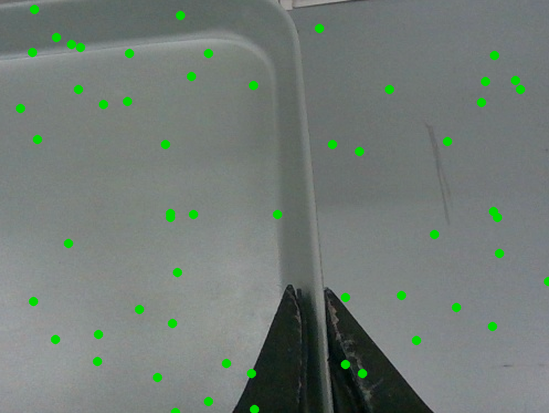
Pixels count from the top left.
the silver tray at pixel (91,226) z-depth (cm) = 12.2
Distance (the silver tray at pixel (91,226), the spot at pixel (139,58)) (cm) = 5.6
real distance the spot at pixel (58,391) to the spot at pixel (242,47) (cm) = 10.5
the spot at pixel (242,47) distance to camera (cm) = 13.4
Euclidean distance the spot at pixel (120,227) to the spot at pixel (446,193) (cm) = 102.9
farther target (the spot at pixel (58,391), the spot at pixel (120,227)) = spot at pixel (120,227)
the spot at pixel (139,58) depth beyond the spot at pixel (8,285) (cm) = 2.6
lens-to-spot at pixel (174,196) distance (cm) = 12.4
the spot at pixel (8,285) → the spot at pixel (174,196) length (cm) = 4.8
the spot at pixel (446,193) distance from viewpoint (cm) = 104.7
